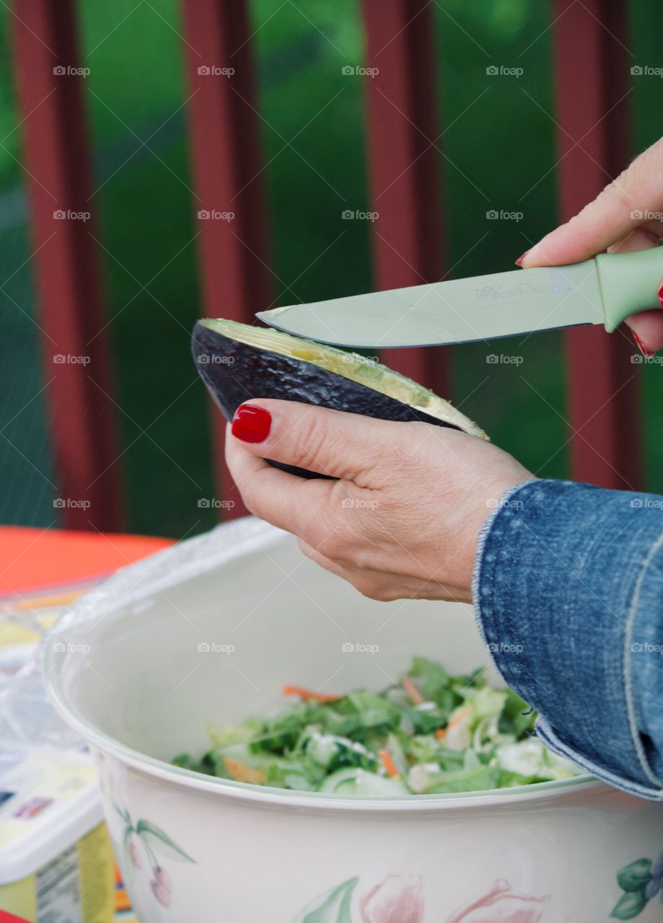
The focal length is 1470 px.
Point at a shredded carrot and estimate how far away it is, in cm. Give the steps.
Position in the image: (309, 694)
Edges: (283, 689), (338, 699)
Size in pixels = sqrt((338 - 283)^2 + (699 - 689)^2) = 56 px
Physical size ≈ 2.3 cm
Depth = focal length * physical size / size in pixels = 1470 * 2.3 / 56 = 60.4 cm
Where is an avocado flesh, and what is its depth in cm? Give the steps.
Position in the image: (346, 368)
Edges: (200, 321), (485, 435)
Size in pixels = sqrt((485 - 200)^2 + (435 - 321)^2) = 307 px
Physical size ≈ 11.1 cm
Depth = focal length * physical size / size in pixels = 1470 * 11.1 / 307 = 53.1 cm
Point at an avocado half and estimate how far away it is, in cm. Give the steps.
Position in the image: (310, 376)
Edges: (191, 346), (485, 435)
Size in pixels = sqrt((485 - 191)^2 + (435 - 346)^2) = 307 px
Physical size ≈ 10.9 cm
Depth = focal length * physical size / size in pixels = 1470 * 10.9 / 307 = 52.2 cm
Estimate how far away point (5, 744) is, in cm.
56.5
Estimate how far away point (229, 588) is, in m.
0.589
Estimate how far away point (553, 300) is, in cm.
48.2
